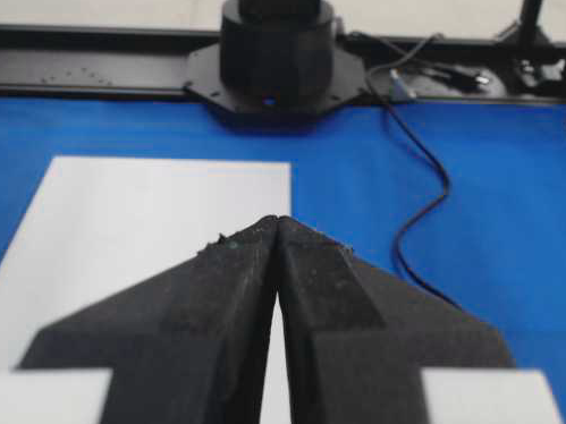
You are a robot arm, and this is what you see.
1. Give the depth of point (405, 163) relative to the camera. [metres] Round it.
0.62 metres
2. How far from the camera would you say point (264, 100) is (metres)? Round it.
0.66 metres
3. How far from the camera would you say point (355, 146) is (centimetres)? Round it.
64 centimetres
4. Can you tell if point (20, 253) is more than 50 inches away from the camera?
no
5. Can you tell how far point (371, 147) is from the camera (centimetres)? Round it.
64 centimetres
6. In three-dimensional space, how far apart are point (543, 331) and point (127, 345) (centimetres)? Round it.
42 centimetres
